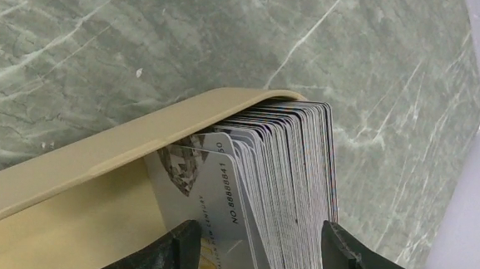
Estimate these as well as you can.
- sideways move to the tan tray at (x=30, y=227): Left 81 millimeters
